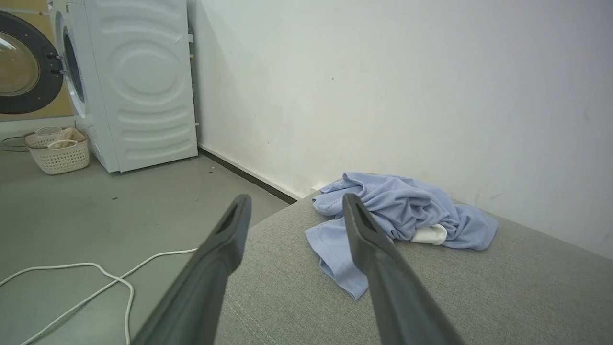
Looking at the spot at pixel (140, 239) and the spot at pixel (196, 176), the one further back is the spot at pixel (196, 176).
Of the spot at pixel (142, 53) and the spot at pixel (566, 130), the one sitting further away is the spot at pixel (142, 53).
The z-distance from the camera to the spot at pixel (311, 269) is 0.318 m.
The spot at pixel (157, 280) lies at roughly 0.719 m from the camera.
Seen from the camera, the spot at pixel (338, 216) lies at a depth of 0.383 m.
The distance separating the spot at pixel (196, 176) and the spot at pixel (157, 280) is roughly 0.723 m.
